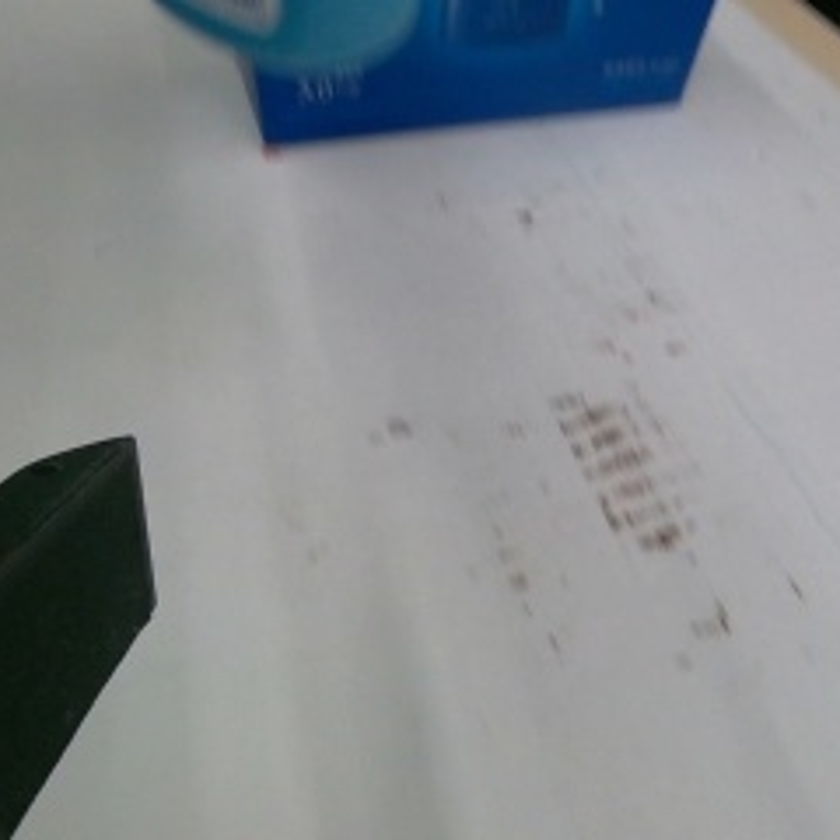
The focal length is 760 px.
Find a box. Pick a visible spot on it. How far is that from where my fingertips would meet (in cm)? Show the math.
Where the fingertips would meet: pixel (502, 478), depth ≈ 11.2 cm
Box: pixel (498, 61), depth ≈ 39.0 cm
Forward = object depth − fingertip depth = 39.0 − 11.2 = 27.8 cm
Right of the fingertips ≈ 2.1 cm
Down from the fingertips ≈ -19.4 cm
Straight-line distance = √(forward² + right² + down²) = √(27.8² + 2.1² + (-19.4)²) = 34.0 cm
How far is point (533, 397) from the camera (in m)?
0.30
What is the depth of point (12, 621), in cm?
6.5
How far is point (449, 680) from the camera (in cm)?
22.9
